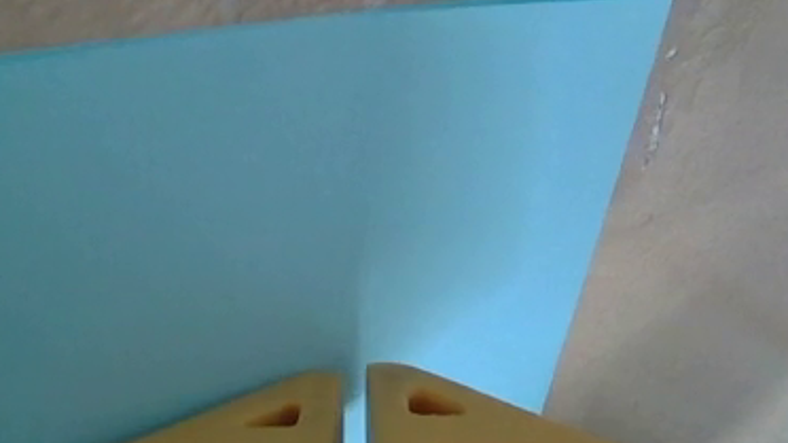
(1) does the gripper need to shift right to line up with the sheet at <94, 236>
True or false?
Solution: False
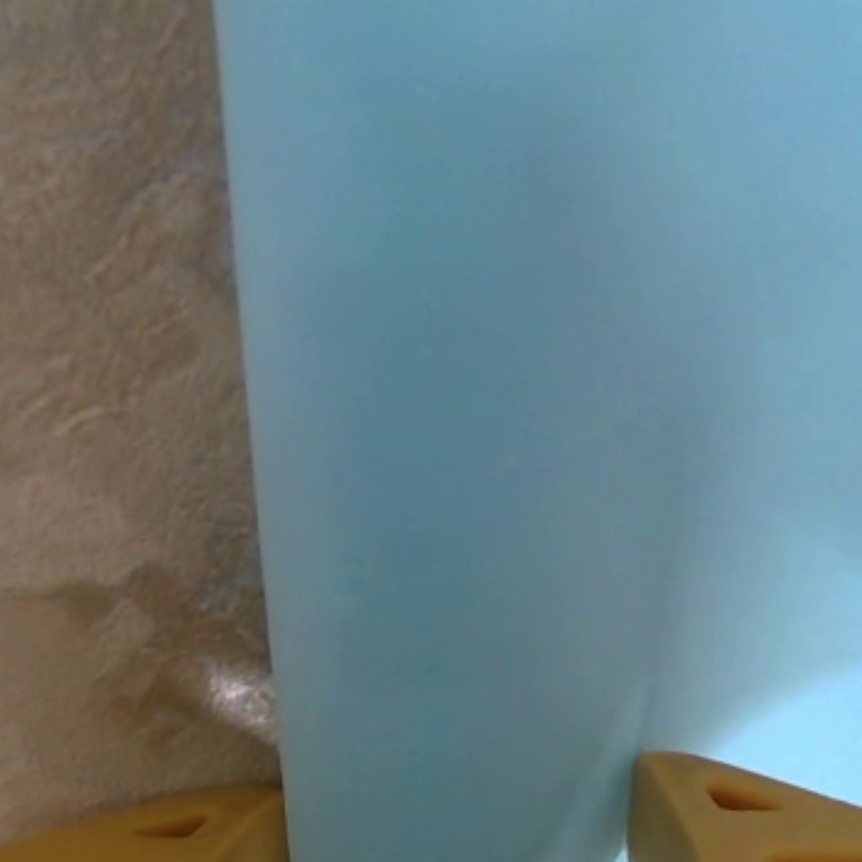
(2) does the gripper need to shift right to line up with the sheet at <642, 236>
True or false?
Solution: True
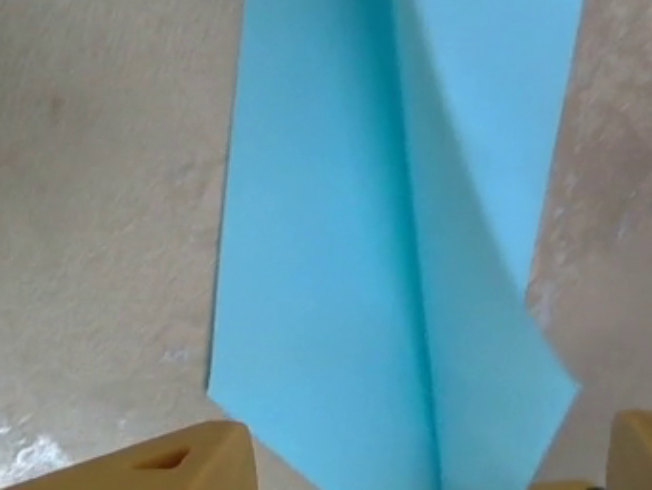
(3) does the gripper need to shift right to line up with the sheet at <331, 257>
True or false?
Solution: False
